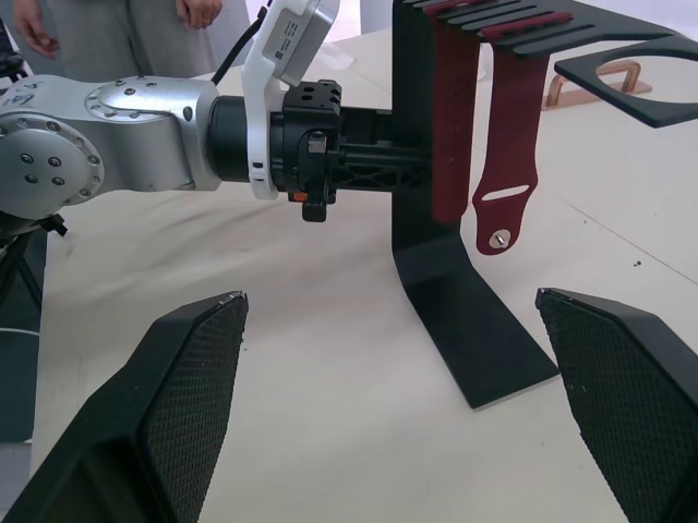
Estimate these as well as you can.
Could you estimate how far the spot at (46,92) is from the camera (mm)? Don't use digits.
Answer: two hundred fourteen millimetres
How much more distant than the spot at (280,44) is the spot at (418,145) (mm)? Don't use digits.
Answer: forty-seven millimetres
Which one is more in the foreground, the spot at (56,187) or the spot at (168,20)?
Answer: the spot at (56,187)
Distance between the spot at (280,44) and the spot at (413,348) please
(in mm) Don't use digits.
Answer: one hundred seventy-two millimetres
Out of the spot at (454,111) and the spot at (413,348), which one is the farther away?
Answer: the spot at (413,348)
